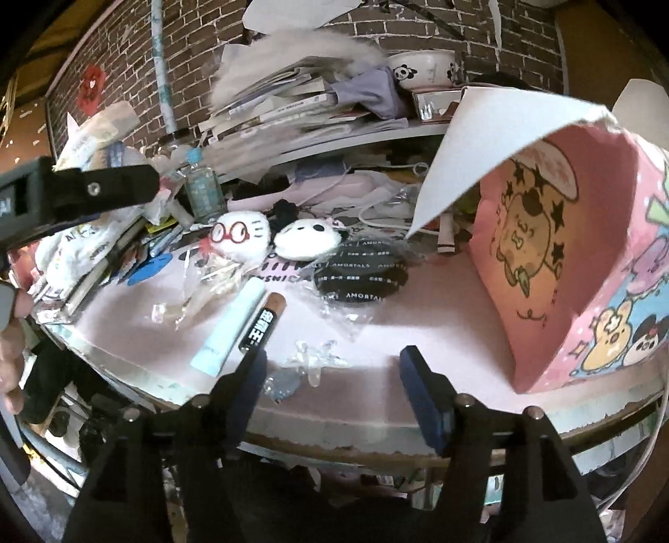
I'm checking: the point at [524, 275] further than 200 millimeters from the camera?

No

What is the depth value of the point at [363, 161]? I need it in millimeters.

372 millimeters

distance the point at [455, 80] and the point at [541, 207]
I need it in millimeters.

325 millimeters

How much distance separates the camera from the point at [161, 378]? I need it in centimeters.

14.1 centimeters

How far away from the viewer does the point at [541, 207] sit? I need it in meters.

0.094 meters

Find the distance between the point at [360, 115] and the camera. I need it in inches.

12.0 inches

